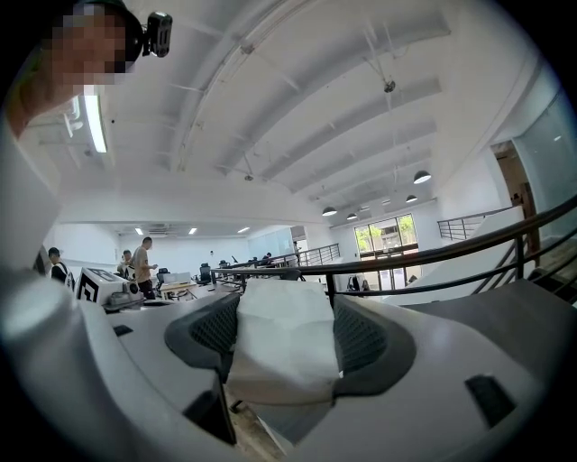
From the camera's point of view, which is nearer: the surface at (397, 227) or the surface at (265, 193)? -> The surface at (265, 193) sits closer.
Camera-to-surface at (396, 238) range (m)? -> That's 5.71 metres.
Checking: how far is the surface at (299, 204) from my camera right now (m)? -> I'd estimate 5.90 metres.
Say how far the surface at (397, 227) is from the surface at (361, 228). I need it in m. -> About 1.77 metres.
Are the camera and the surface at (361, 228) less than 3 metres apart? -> No
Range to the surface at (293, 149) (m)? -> Somewhere near 3.48 metres.
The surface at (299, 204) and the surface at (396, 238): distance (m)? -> Around 5.09 metres.
